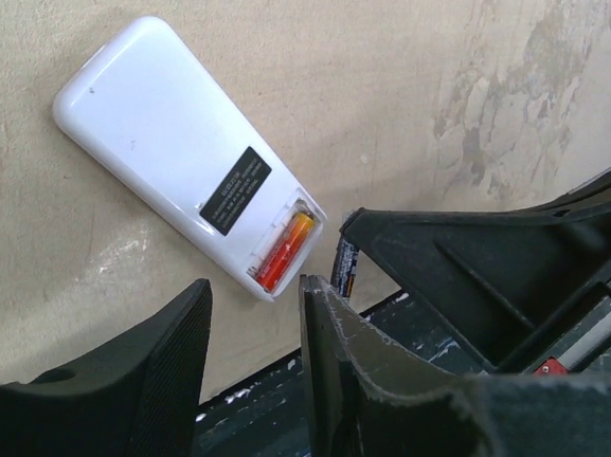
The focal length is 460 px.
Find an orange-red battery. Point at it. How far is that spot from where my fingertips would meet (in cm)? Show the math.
Where the fingertips would meet: at (261, 281), depth ≈ 14.8 cm
Orange-red battery: at (283, 253), depth ≈ 22.0 cm
Forward = object depth − fingertip depth = 22.0 − 14.8 = 7.2 cm
Right of the fingertips ≈ 0.7 cm
Down from the fingertips ≈ -0.2 cm
Distance = √(forward² + right² + down²) = √(7.2² + 0.7² + (-0.2)²) = 7.2 cm
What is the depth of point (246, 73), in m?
0.209
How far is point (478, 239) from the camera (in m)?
0.184
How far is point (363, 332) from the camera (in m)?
0.096
